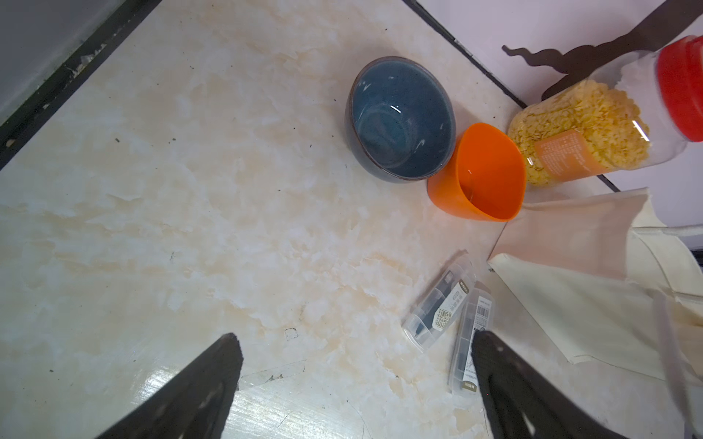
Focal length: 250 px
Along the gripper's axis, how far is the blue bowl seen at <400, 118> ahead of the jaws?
29.6cm.
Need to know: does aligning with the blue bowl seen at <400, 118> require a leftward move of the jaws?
No.
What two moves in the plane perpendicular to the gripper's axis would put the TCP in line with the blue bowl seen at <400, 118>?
6.3cm to the right, 4.1cm up.
